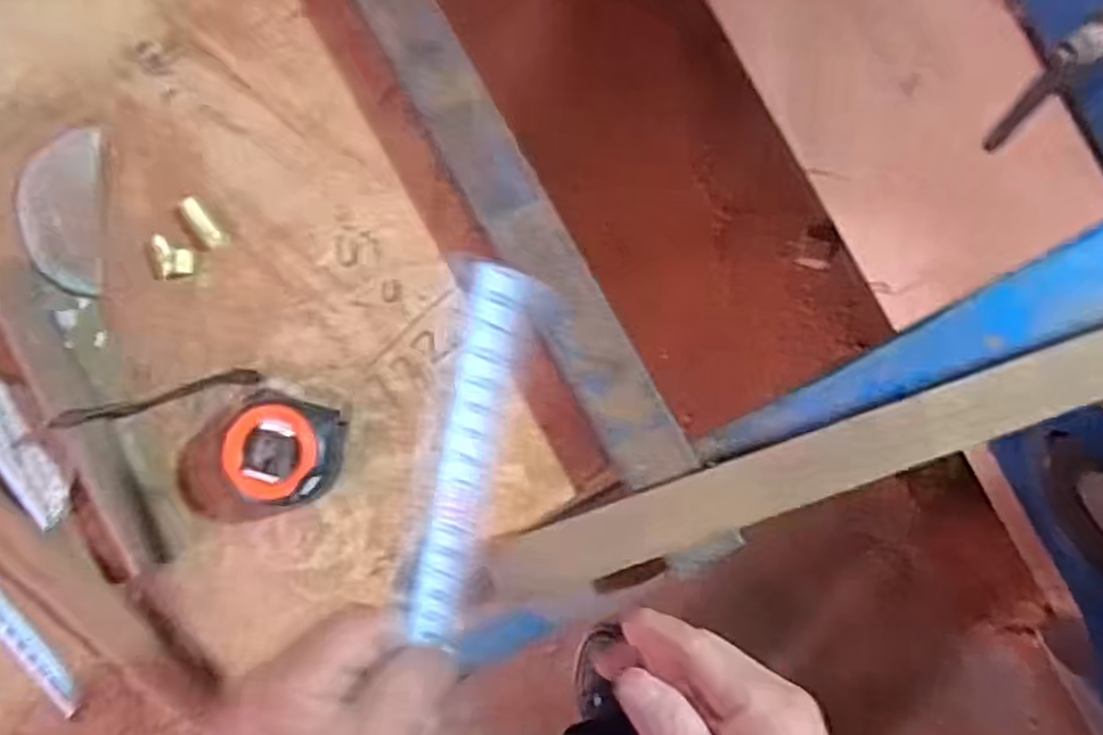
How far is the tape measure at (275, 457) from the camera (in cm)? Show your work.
Endpoints: (218, 449), (345, 449)
Actual span ≈ 7.0 cm
Span in pixels = 345 - 218 = 127 px
Focal length ≈ 810 px
Distance from the camera = focal length · actual span / span in pixels = 810 · 7.0 / 127 = 44.6 cm
